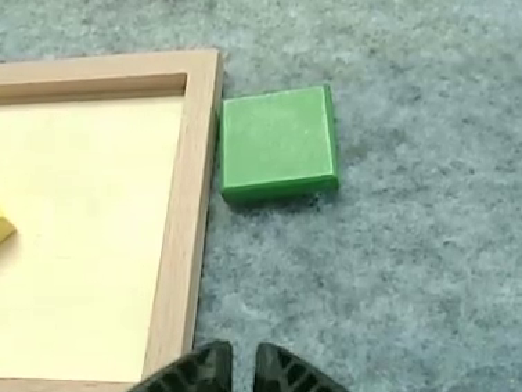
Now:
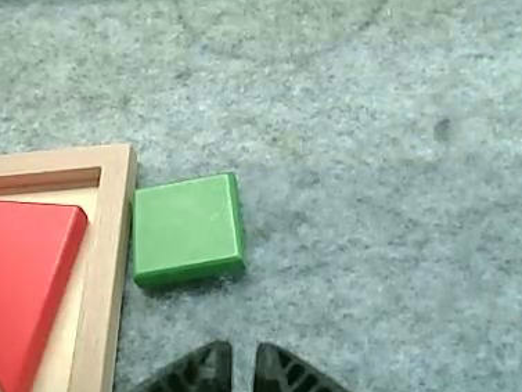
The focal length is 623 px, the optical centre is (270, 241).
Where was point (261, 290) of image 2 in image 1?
[354, 211]
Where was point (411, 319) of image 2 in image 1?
[519, 251]
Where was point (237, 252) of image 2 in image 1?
[331, 170]
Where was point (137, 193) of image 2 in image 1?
[225, 103]
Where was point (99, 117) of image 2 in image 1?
[182, 21]
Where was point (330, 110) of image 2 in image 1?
[435, 20]
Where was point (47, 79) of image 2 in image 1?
out of view
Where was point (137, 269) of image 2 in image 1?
[224, 183]
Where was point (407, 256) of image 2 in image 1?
[517, 184]
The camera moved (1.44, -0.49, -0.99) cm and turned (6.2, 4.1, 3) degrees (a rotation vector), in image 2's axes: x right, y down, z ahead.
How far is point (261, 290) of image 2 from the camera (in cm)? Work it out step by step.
Same point in image 1: (354, 211)
Lens distortion: small
With the camera's turn undone = (354, 211) rotated by (-6.2, -4.1, -3) degrees = (309, 275)
Parallax in x = 309 − 261 = 48 px
Pixels from centre = 309 − 270 = 39 px
Depth = (focal length × move right − pixels from centre × move ahead) ÷ parallax = (623 × 1.44 − 39 × (-0.99)) ÷ 48 = (897.12 − (-38.61)) ÷ 48 = 935.73 ÷ 48 = 19.5 cm
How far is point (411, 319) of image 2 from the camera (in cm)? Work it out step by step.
Same point in image 1: (519, 251)
Lens distortion: small
With the camera's turn undone = (519, 251) rotated by (-6.2, -4.1, -3) degrees = (472, 306)
Parallax in x = 472 − 411 = 61 px
Pixels from centre = 472 − 270 = 202 px
Depth = (focal length × move right − pixels from centre × move ahead) ÷ parallax = (623 × 1.44 − 202 × (-0.99)) ÷ 61 = (897.12 − (-199.98)) ÷ 61 = 1097.1 ÷ 61 = 18.0 cm
